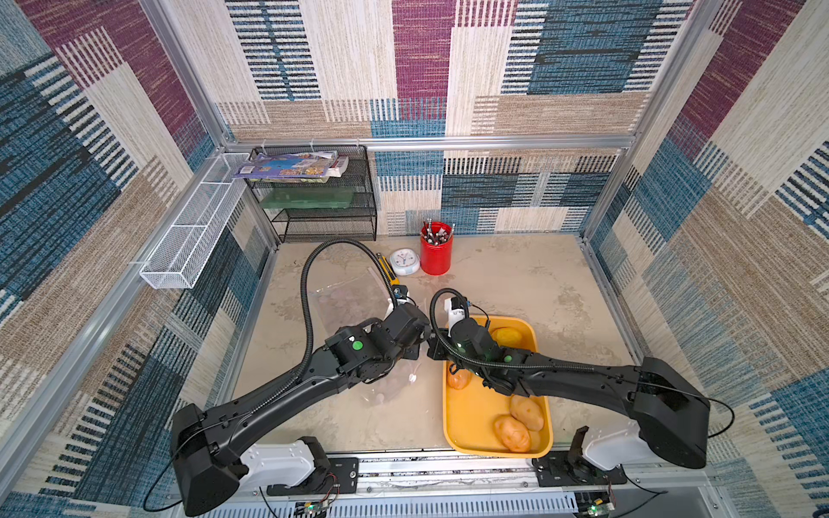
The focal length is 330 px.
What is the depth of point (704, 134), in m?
0.75
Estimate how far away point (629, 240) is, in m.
1.03
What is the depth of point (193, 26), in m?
0.74
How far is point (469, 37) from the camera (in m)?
0.76
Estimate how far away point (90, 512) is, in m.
0.56
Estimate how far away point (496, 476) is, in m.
0.75
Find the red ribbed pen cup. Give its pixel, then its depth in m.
(435, 246), 1.011 m
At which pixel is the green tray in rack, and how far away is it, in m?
(291, 197), 1.001 m
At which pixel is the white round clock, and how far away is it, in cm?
(403, 262), 111.6 cm
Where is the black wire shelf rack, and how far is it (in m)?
(338, 206), 0.956 m
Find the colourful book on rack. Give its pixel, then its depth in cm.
(304, 166), 83.3 cm
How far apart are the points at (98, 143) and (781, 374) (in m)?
1.31
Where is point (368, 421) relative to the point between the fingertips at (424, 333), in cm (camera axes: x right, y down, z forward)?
-14.1, 22.3, 0.7
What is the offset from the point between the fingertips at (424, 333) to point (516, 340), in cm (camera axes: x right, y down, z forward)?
25.7, 3.7, 9.1
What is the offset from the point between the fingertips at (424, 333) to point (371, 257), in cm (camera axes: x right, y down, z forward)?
-10.4, -18.5, -19.9
